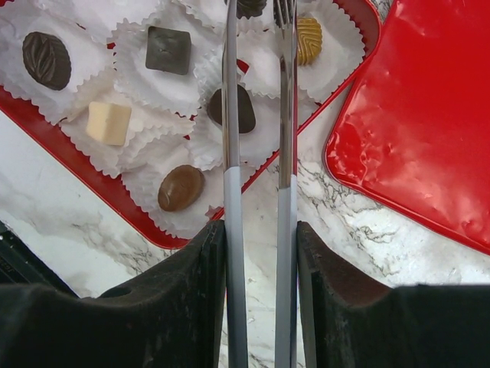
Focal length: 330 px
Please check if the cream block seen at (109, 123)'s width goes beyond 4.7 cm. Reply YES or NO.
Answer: NO
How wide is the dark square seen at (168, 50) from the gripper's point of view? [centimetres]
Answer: ~2.8 cm
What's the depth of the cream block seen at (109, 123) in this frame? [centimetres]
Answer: ~21.2 cm
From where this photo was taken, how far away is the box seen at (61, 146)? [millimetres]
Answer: ~204 mm
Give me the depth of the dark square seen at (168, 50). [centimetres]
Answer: ~21.5 cm
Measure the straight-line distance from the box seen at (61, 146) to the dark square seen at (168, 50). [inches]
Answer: ~3.5 in
